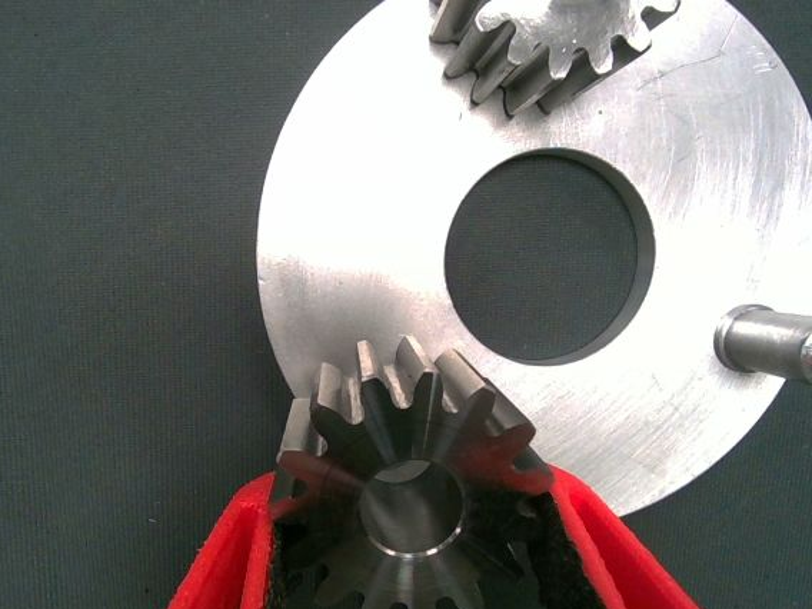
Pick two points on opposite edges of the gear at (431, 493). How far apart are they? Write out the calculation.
Actual size ≈ 4.0 cm
Edge pixels: (281, 450), (536, 524)
Size in the image = √((536 - 281)² + (524 - 450)²) = 266 px
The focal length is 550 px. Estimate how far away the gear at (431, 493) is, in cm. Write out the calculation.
Depth = focal length · actual size / size in the image = 550 · 4.0 / 266 = 8.3 cm
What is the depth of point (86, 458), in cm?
13.6
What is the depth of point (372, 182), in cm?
12.5
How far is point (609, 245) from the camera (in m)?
0.136
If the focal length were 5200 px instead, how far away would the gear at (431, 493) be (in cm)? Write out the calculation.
Depth = focal length · actual size / size in the image = 5200 · 4.0 / 266 = 78.2 cm
